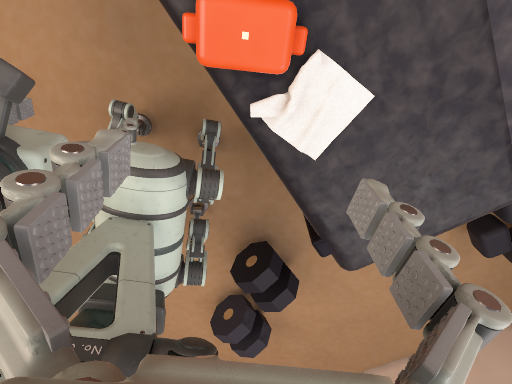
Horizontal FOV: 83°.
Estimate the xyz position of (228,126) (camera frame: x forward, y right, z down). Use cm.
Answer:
(120.5, -11.4, -27.2)

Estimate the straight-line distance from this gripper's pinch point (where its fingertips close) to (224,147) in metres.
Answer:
1.13

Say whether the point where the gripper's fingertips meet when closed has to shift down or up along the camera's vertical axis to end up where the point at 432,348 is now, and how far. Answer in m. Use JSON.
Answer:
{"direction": "down", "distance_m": 0.047}

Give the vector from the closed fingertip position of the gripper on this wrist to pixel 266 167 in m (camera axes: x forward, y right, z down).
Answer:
(1.160, 0.051, -0.102)

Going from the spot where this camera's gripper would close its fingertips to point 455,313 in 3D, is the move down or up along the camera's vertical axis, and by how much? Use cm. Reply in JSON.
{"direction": "down", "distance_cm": 4.3}

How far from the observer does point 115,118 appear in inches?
38.02

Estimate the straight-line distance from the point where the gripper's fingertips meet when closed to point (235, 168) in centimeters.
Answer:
116.5

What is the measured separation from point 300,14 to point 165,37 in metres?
0.65

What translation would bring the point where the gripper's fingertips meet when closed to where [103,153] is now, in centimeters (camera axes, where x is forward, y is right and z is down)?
(-3.4, -5.7, -0.7)

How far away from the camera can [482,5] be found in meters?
0.57

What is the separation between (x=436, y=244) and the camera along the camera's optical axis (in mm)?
109

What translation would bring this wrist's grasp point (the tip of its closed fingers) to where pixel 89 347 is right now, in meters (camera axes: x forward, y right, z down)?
(0.330, -0.271, 0.265)

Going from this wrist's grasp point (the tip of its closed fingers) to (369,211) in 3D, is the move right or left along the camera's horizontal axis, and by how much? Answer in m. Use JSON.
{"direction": "right", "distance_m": 0.058}

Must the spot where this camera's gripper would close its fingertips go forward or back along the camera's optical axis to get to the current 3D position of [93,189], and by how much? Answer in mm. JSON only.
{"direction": "back", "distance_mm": 41}

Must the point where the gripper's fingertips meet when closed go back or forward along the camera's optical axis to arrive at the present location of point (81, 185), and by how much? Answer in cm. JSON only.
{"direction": "back", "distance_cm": 5.2}

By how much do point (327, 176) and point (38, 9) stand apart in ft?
3.62

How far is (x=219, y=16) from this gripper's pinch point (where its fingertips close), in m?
0.49

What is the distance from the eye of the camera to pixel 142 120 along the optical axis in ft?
3.80

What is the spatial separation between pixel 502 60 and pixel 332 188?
45.4cm

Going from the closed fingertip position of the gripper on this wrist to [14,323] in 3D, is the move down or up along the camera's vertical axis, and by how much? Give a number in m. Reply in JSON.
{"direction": "down", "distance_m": 0.034}
